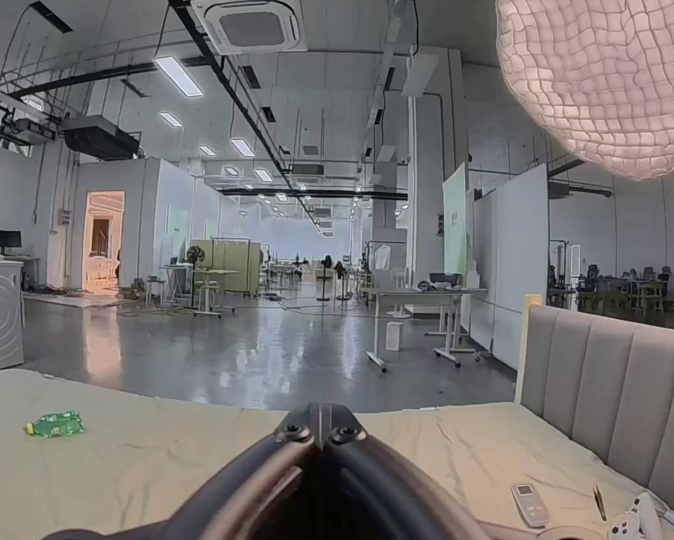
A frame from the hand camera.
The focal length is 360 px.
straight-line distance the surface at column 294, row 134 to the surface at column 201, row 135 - 2.16 m
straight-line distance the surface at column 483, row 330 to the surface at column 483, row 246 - 0.95 m
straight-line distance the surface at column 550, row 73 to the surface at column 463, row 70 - 6.99 m
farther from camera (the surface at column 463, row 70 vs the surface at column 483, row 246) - the surface at column 463, row 70
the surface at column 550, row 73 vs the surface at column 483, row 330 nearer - the surface at column 550, row 73
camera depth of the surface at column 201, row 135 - 7.48 m
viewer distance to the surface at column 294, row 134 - 8.04 m
